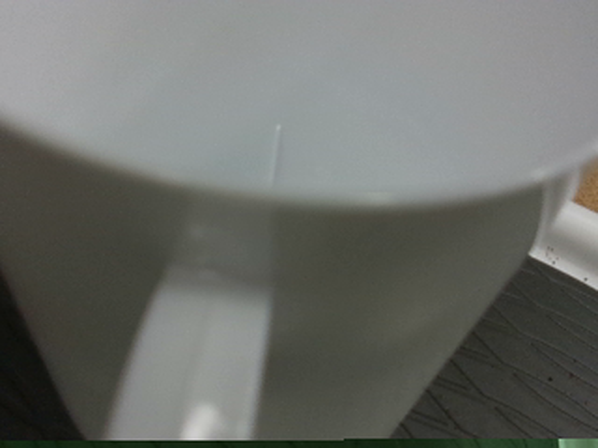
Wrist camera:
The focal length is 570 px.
Q1. What's farther from the viewpoint: point (546, 254) or point (561, 419)?
A1. My answer is point (546, 254).

Q2. Point (569, 238) and point (572, 411): which of them is farther from the lens?
A2. Point (569, 238) is more distant.

Q3. From this vantage point, how far off is point (486, 305)? Report lengths in cm. A rough figure will do.
A3. It's roughly 13 centimetres from the lens.

